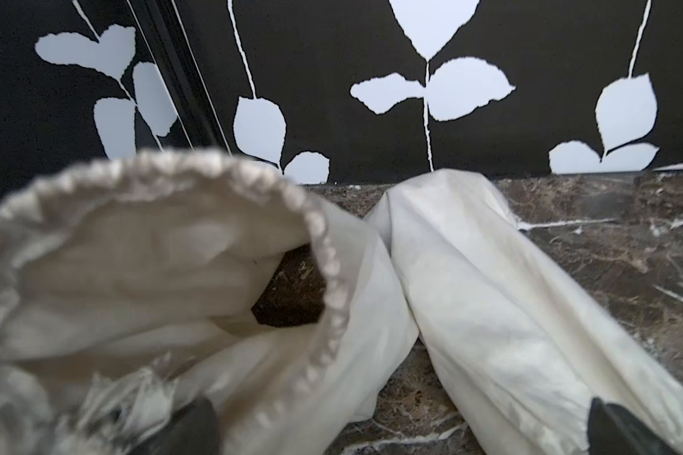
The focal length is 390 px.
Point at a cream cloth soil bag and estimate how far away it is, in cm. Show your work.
Position in the image: (529, 349)
Opposite edges: (470, 428), (597, 303)
Size in the image = √((597 − 470)² + (428 − 303)²) = 178 px
Real size ≈ 11.6 cm
Distance = focal length × real size / size in the image = 390 × 11.6 / 178 = 25.4 cm
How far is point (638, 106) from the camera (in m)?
0.48
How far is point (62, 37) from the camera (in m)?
0.33
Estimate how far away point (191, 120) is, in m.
0.49
